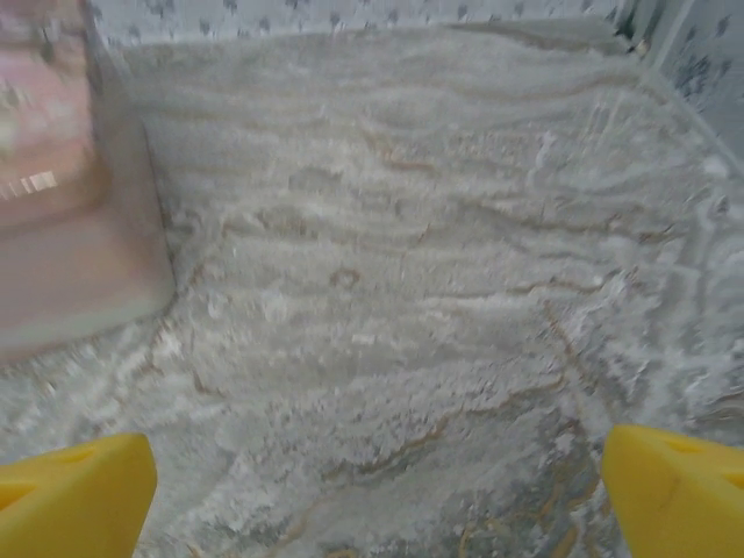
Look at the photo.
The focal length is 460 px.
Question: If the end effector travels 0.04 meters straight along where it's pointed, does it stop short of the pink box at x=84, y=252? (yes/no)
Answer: Yes.

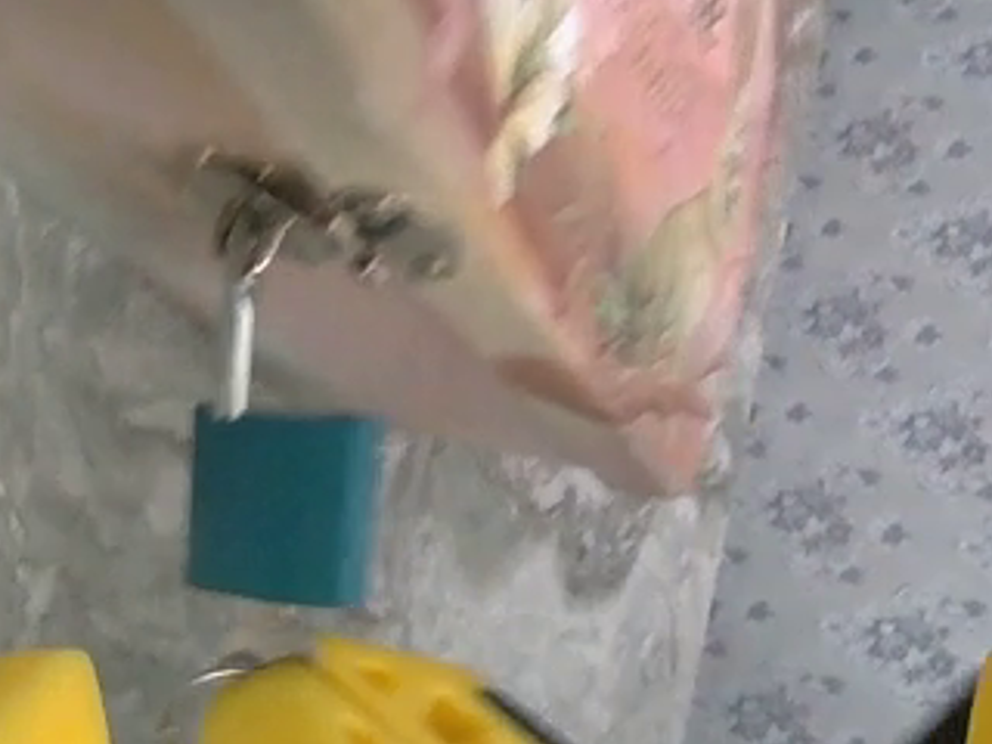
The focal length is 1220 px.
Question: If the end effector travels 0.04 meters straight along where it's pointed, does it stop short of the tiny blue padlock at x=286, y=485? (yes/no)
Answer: Yes.

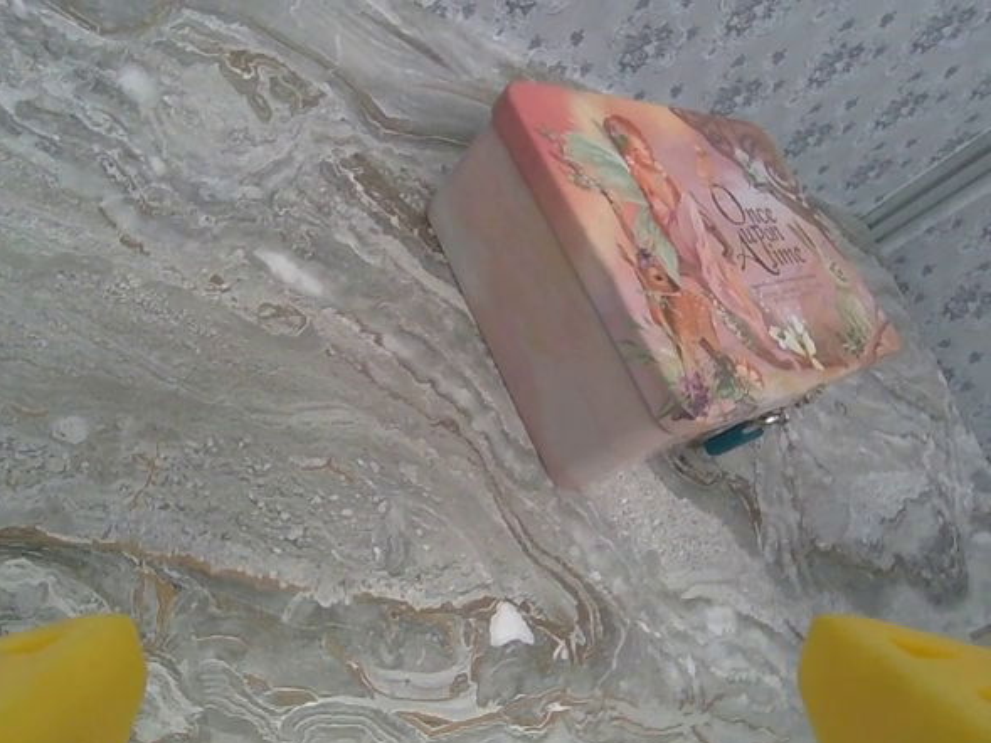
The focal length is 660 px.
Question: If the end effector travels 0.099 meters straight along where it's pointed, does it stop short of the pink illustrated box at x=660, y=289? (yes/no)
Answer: Yes.

